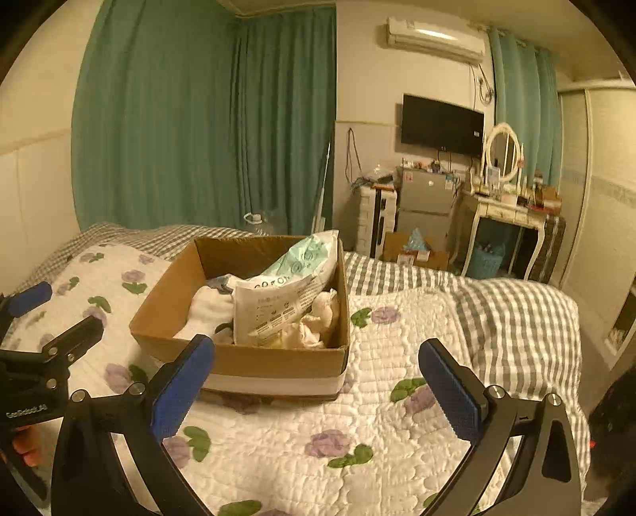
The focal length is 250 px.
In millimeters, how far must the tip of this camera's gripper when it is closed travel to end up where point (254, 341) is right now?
147

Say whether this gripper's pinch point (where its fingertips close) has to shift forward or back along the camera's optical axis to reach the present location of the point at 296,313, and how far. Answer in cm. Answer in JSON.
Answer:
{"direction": "forward", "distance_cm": 13.8}

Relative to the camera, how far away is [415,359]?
266mm

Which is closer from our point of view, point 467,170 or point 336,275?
point 336,275

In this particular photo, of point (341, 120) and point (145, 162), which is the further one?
point (341, 120)

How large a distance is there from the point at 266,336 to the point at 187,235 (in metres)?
0.446

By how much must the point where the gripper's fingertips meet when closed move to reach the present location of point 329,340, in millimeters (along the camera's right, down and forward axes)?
(11, 39, 112)

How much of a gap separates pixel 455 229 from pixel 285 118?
1.767 metres

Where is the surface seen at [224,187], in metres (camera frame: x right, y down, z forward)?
(-0.803, -0.683, 1.942)

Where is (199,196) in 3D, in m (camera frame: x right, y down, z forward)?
(-0.878, -0.521, 1.621)

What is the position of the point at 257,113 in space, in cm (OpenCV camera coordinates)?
(-54.7, -139.3, 187.0)

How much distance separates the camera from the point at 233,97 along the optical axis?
1735 millimetres

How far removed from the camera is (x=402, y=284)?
0.417 metres

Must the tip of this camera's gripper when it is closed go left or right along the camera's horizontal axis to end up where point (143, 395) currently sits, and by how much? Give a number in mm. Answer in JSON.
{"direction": "left", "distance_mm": 55}

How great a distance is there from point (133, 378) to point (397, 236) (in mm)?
1707

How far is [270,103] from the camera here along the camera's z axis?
1829mm

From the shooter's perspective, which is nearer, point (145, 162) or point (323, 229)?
point (145, 162)

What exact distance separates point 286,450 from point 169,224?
1551 millimetres

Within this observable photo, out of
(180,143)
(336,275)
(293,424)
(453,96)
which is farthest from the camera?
(453,96)

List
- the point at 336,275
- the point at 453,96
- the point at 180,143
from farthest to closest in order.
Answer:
the point at 453,96, the point at 180,143, the point at 336,275

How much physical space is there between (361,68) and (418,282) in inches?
79.57

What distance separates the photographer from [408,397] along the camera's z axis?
22.7 cm

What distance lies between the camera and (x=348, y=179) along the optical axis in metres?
1.981

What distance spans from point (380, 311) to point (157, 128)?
1544mm

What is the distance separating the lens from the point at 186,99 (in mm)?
1210

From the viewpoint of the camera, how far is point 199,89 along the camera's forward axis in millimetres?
1292

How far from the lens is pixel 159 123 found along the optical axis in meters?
1.059
